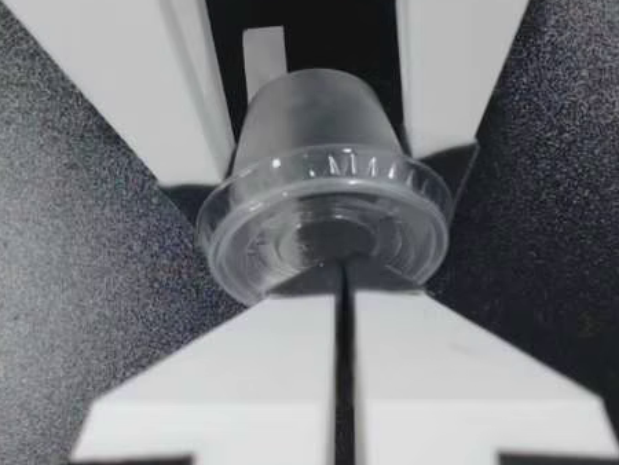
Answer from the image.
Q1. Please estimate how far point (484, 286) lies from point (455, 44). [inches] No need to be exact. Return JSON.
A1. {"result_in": 3}

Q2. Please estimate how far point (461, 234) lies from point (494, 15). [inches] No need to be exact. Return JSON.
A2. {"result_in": 3}

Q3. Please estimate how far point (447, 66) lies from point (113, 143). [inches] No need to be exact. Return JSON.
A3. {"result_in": 3}

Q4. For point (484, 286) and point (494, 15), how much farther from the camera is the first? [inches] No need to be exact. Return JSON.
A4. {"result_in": 2}

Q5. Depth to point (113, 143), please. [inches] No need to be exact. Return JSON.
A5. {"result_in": 7}

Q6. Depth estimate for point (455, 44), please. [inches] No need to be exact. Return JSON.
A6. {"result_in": 5}

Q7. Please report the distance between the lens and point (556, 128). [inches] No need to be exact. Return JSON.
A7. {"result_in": 7}

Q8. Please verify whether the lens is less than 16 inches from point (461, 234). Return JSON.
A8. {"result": true}

